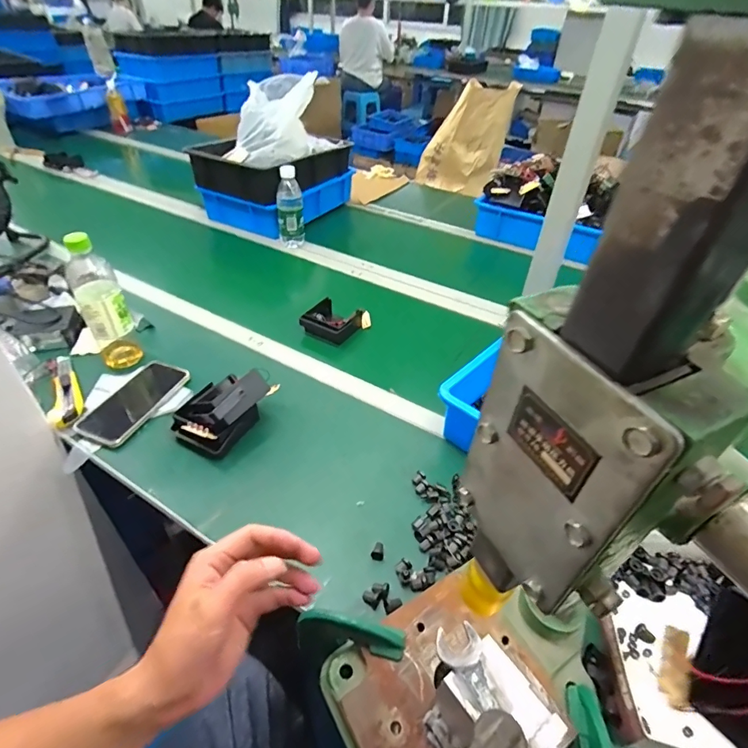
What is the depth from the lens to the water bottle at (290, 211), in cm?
108.0
